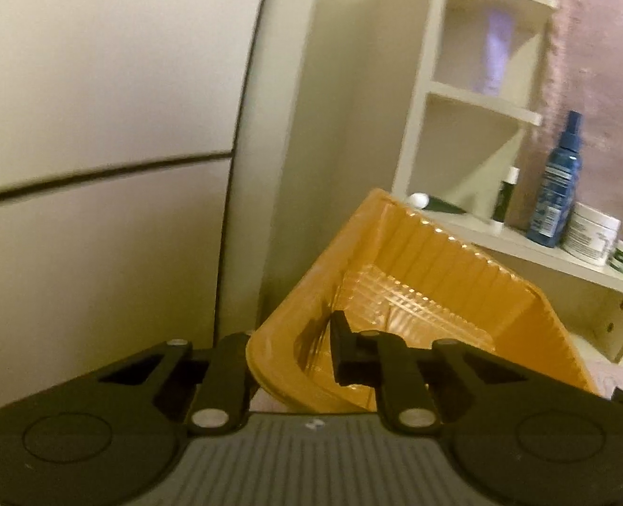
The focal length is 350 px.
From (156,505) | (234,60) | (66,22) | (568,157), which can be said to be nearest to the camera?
(156,505)

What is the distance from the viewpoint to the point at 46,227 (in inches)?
8.56

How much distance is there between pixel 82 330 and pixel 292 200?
331 mm

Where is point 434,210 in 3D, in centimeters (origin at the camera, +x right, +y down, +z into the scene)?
(13.3, -4.5, 36.5)

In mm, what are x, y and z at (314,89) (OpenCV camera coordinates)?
(3, -220, 442)

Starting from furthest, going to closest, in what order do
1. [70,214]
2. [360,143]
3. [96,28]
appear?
[360,143] → [70,214] → [96,28]

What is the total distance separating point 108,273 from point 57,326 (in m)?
0.074

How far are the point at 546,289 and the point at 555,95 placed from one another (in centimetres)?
24.8

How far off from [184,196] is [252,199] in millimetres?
110

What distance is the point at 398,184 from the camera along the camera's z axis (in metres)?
0.340

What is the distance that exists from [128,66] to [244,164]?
0.225m

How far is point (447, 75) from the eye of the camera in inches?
14.34

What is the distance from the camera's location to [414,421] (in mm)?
58

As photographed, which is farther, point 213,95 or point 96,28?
point 213,95

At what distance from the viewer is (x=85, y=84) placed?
8.12 inches

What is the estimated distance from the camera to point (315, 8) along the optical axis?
1.180ft

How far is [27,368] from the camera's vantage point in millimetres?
219

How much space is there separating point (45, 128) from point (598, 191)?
1.824 ft

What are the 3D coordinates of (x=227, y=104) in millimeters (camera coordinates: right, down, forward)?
(-99, -174, 383)

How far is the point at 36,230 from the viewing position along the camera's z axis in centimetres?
20.9

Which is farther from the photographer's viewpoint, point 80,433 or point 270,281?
point 270,281

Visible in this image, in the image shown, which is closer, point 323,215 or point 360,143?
point 360,143

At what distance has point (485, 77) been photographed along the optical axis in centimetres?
30.0
